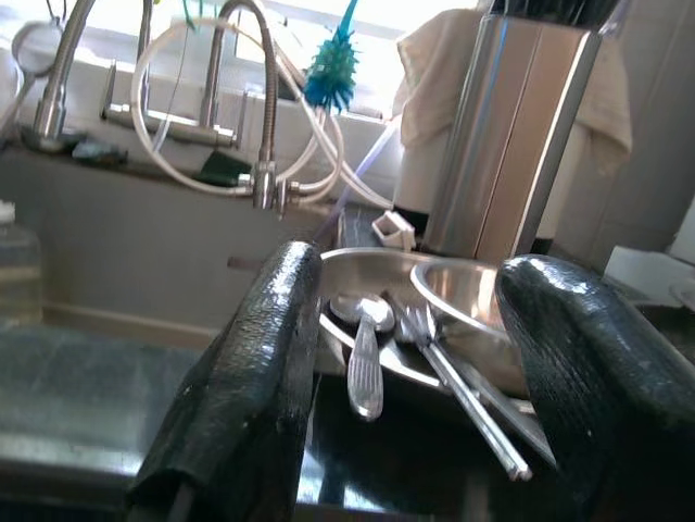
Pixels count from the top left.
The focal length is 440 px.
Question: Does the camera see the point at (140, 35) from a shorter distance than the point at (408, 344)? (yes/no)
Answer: no

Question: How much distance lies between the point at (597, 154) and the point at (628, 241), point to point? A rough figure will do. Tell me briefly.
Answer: 9 inches

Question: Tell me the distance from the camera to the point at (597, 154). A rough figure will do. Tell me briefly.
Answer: About 20 inches from the camera.

